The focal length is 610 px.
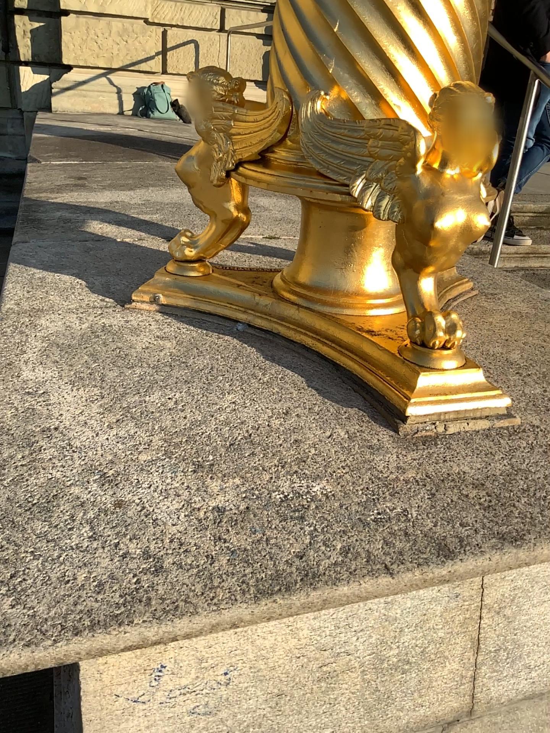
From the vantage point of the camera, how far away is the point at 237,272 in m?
1.39

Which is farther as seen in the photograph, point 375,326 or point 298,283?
point 298,283

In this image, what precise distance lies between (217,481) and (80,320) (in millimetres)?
613

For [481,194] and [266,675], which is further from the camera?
[481,194]

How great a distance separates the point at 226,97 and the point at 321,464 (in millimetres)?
742

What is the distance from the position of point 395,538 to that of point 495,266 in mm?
1608

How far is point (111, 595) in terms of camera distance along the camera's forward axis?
0.62m

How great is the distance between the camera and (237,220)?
4.33 ft

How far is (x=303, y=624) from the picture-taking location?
0.88m

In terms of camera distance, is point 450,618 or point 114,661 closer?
point 114,661

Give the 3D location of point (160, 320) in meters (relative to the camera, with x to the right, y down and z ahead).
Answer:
(-0.24, -0.08, 1.28)

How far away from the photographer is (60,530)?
27.5 inches

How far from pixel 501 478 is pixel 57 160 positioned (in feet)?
9.20

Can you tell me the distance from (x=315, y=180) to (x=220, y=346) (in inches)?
14.2

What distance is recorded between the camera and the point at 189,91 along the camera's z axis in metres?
1.19

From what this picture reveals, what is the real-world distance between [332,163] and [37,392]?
2.01ft

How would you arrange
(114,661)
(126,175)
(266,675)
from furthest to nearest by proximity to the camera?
(126,175), (266,675), (114,661)

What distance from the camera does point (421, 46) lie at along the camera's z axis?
40.4 inches

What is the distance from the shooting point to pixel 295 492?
0.79m

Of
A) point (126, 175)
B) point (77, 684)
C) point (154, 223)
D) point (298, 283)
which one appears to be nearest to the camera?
point (77, 684)

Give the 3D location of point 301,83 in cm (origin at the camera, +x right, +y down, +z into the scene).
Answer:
(5, -48, 106)

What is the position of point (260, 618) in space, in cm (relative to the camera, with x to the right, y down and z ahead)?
(-1, 27, 63)

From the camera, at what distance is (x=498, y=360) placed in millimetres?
1217
